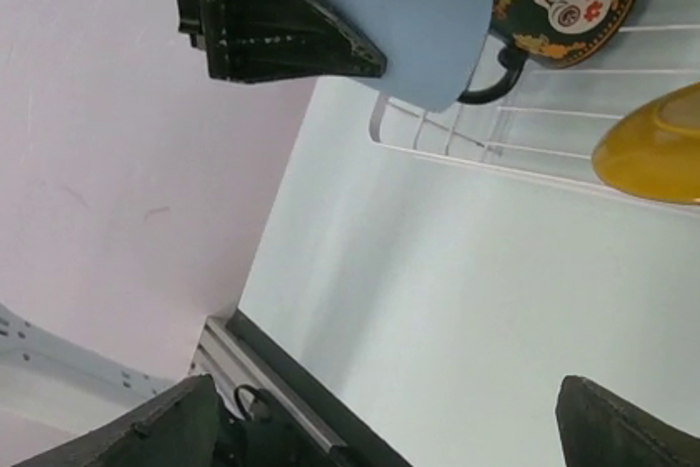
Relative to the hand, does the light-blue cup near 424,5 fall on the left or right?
right
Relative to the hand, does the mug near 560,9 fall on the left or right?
right
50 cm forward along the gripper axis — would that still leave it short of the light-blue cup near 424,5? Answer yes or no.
No.
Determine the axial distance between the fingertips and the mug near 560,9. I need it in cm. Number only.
33.2
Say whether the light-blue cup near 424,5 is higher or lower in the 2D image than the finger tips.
Higher.
